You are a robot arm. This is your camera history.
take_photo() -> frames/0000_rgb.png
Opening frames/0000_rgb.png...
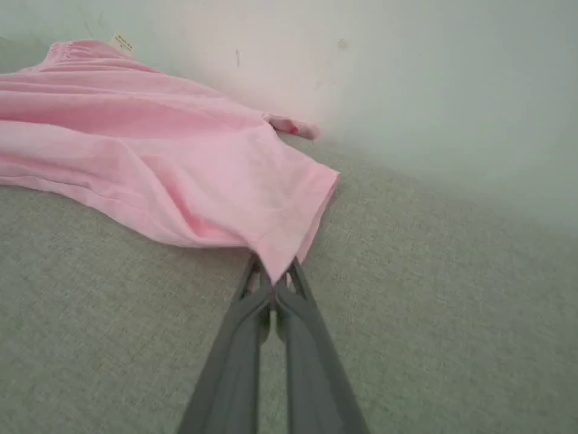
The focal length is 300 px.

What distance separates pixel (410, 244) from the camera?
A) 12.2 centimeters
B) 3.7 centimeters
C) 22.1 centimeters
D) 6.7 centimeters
C) 22.1 centimeters
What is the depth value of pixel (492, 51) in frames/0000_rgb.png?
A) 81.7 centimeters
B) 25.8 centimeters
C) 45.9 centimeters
B) 25.8 centimeters
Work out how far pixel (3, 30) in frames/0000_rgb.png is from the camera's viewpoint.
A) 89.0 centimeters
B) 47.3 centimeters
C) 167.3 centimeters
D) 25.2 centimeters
B) 47.3 centimeters
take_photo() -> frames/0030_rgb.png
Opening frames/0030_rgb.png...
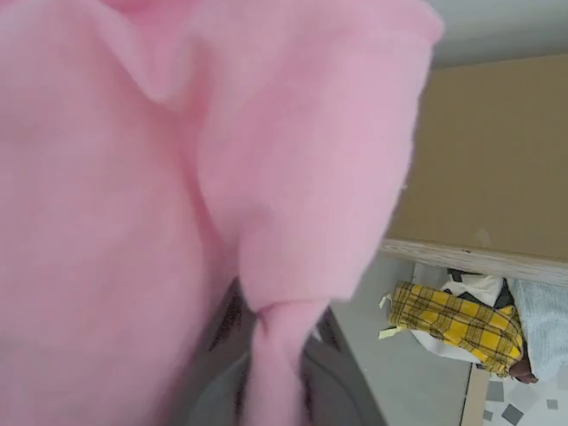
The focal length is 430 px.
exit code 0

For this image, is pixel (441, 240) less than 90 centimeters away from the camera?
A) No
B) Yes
B) Yes
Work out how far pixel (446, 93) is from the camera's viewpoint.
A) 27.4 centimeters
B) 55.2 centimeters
B) 55.2 centimeters
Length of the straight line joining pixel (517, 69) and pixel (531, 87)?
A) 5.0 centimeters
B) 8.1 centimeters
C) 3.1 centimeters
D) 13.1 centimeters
C) 3.1 centimeters
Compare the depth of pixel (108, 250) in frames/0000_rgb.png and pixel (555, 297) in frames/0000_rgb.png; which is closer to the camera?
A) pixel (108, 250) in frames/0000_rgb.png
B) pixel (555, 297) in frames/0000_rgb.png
A) pixel (108, 250) in frames/0000_rgb.png
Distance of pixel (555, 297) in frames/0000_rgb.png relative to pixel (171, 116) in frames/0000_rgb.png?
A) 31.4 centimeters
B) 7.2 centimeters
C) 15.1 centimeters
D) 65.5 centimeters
A) 31.4 centimeters
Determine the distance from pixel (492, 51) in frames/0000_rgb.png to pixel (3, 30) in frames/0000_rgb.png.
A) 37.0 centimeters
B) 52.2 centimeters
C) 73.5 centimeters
C) 73.5 centimeters
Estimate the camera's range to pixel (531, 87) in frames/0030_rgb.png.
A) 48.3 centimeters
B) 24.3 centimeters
A) 48.3 centimeters
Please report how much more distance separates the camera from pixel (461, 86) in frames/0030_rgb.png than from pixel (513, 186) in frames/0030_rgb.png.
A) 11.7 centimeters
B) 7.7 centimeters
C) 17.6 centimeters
B) 7.7 centimeters
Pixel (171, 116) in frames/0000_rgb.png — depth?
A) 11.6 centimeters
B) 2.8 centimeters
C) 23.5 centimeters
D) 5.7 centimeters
C) 23.5 centimeters
